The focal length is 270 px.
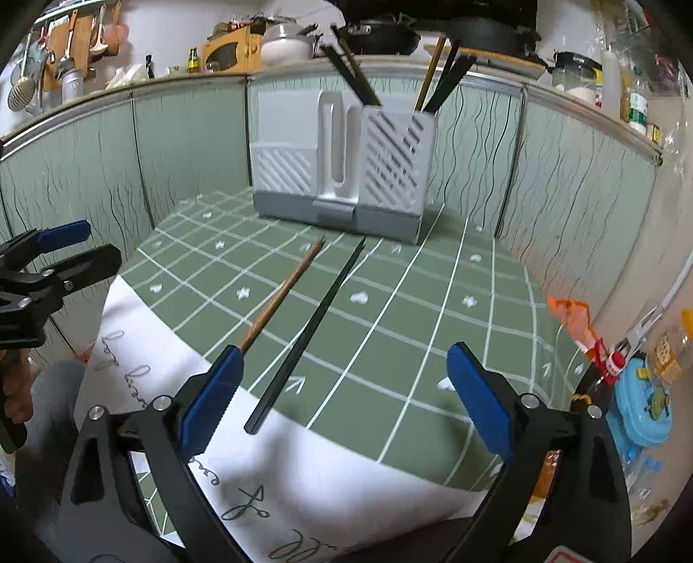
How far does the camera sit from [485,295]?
251 millimetres

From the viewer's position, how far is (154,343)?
0.598 feet

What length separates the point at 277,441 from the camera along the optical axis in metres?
0.14

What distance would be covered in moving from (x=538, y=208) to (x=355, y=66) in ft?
1.85

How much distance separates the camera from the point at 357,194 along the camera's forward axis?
320mm

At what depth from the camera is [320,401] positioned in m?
0.16

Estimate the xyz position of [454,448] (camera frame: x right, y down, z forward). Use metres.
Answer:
(0.070, 0.107, 0.131)

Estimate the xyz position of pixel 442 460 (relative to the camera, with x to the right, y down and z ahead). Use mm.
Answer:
(59, 111, 125)

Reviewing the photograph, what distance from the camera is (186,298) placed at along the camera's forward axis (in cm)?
23.1

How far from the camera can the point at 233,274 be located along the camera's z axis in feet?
0.86

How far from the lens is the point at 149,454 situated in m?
0.04

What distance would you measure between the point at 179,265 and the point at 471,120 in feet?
2.20

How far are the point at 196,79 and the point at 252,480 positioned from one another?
0.97 meters

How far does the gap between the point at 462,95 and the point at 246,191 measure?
55.0 cm

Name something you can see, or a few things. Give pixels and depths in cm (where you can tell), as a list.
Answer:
- blue plastic box (641,412)
- white slotted utensil holder (347,160): 29.7 cm
- black chopstick (312,329): 20.9 cm
- green checked tablecloth (433,303): 24.0 cm
- brown wooden chopstick (286,290): 24.4 cm

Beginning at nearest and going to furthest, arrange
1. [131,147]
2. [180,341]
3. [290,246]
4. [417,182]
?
[180,341]
[417,182]
[290,246]
[131,147]

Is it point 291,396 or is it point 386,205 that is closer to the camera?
point 291,396

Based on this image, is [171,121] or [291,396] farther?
[171,121]
